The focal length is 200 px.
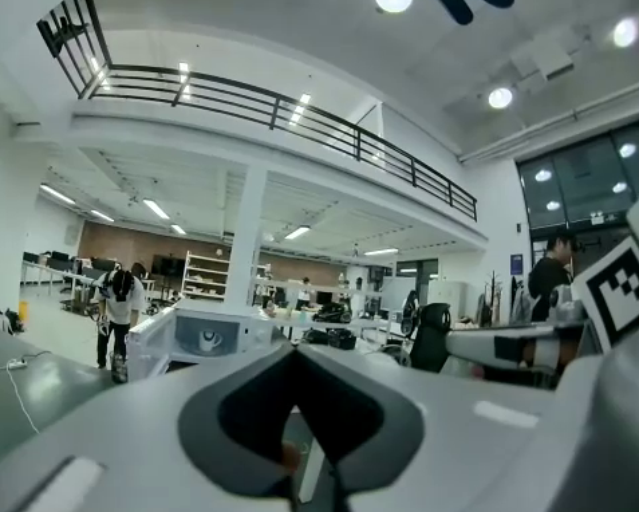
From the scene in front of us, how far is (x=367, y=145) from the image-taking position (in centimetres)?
294.1

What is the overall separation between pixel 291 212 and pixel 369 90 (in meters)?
2.798

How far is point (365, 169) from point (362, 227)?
6.930 ft

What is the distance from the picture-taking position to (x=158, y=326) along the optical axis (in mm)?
498

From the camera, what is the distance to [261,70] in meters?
3.558

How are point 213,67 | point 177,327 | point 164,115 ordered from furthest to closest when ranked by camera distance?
1. point 213,67
2. point 164,115
3. point 177,327

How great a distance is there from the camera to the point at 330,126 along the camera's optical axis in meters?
2.567

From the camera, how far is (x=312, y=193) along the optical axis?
3.012 metres

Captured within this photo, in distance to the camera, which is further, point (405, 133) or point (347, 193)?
point (405, 133)

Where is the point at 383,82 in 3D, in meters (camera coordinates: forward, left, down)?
(3.116, -1.326, -3.291)

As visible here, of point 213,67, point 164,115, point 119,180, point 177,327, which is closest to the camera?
point 177,327

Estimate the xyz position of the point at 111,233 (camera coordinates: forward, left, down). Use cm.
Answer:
(406.8, 593.7, -60.3)

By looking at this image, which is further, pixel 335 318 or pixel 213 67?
pixel 213 67

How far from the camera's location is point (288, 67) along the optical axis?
3.575 meters

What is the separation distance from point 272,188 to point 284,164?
3.081ft

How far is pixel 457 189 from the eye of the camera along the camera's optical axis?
4161mm

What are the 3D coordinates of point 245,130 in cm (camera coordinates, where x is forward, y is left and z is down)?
(178.0, 73.1, -129.4)

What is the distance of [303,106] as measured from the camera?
2.422 m

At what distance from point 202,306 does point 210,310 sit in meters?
0.069

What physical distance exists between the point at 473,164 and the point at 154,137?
22.326 ft

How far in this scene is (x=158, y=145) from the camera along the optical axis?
1463 millimetres

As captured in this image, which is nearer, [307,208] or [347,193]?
[347,193]

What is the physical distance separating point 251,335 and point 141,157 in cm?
293.8
